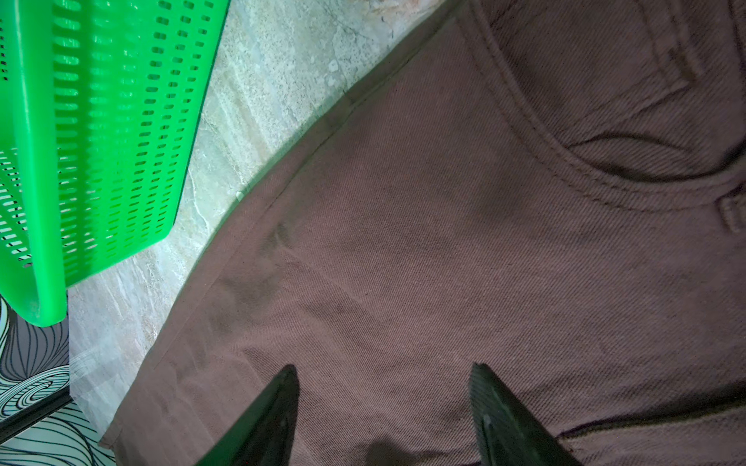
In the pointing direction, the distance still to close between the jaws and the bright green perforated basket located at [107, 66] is 8.7 cm.
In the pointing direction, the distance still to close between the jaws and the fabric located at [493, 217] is 5.9 cm.
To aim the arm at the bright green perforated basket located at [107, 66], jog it 13.2 cm left and 9.6 cm up.
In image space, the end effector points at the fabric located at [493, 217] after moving up.
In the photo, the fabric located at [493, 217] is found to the right of the gripper.
